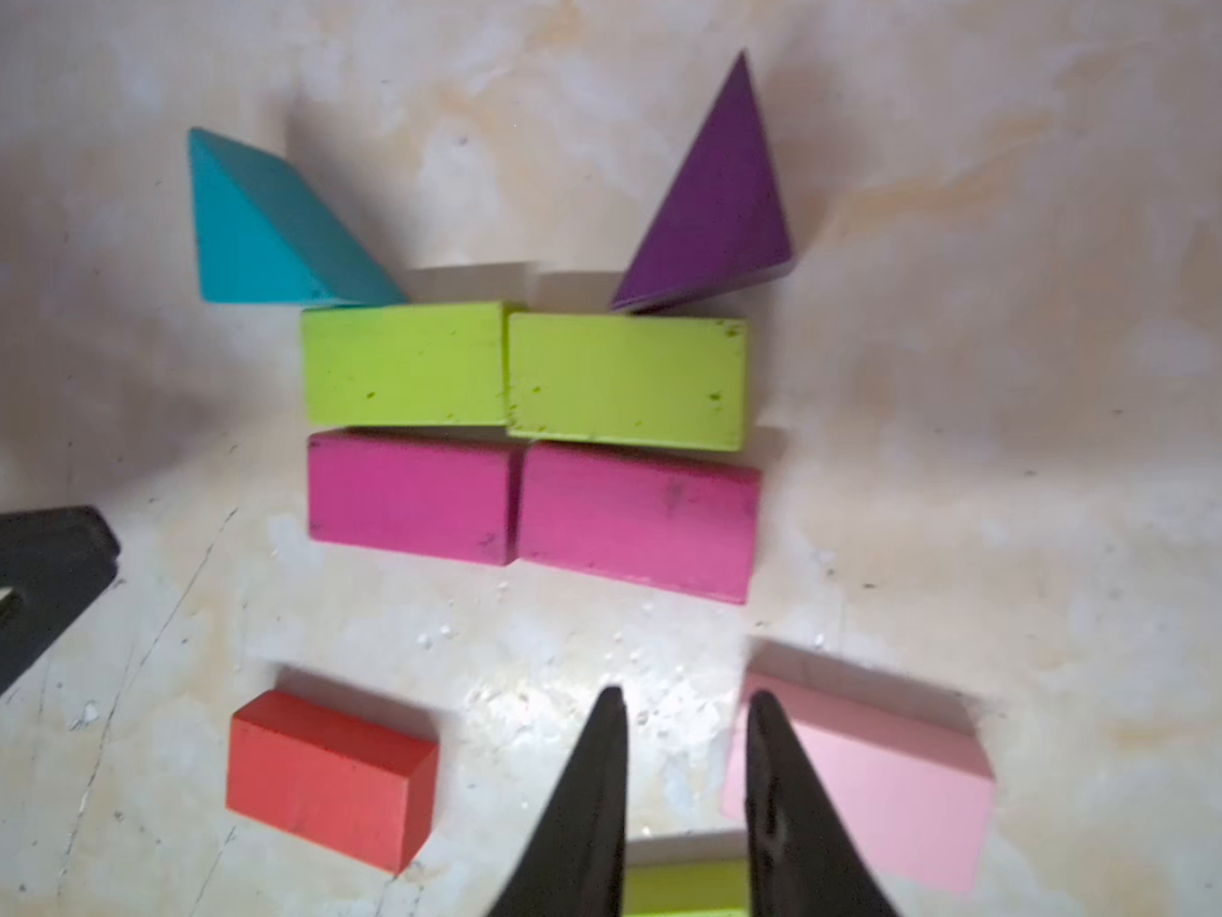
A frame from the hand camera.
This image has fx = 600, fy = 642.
Tapping the lime brick near (622, 380) on its left side as the camera sees it: will that move the lime brick near (622, 380) away from the pink brick near (908, 779)? Return JSON.
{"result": "no"}
After mirroring the image left-to-right, which would appear higher, the pink brick near (908, 779) or the lime brick near (622, 380)? Return JSON.
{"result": "the lime brick"}
Which way would a fan aimed from the lime brick near (622, 380) at the pink brick near (908, 779) push the air, right or left as seen by the camera? Return JSON.
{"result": "right"}
Would the right arm have the shorter reach to the red-orange brick near (330, 779), if arms stood at the photo's left and right edges? Return JSON.
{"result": "no"}
